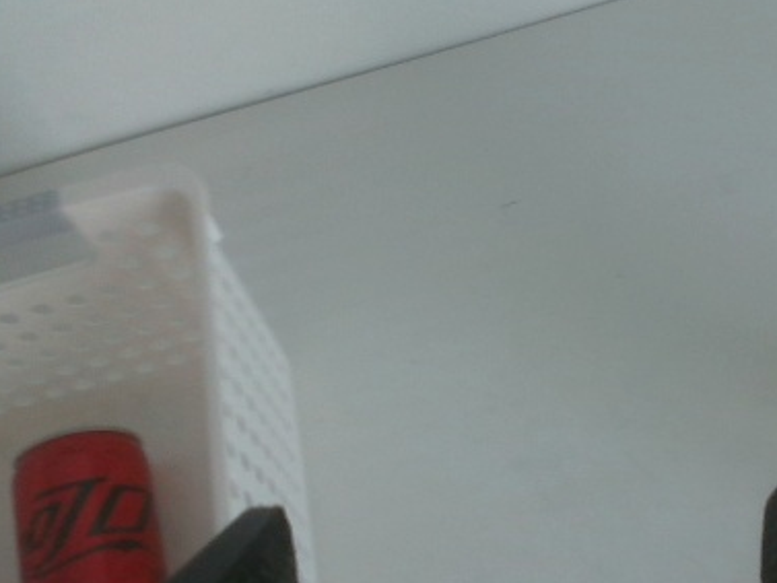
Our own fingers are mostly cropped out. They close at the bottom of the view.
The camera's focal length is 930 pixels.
Input: Relative to my gripper, is the dustbin on the left or the right? Reply in plain English.
Output: Pretty sure it's left.
Input: What about the can, within 540 millimeters of the jaw tips?
Output: Yes
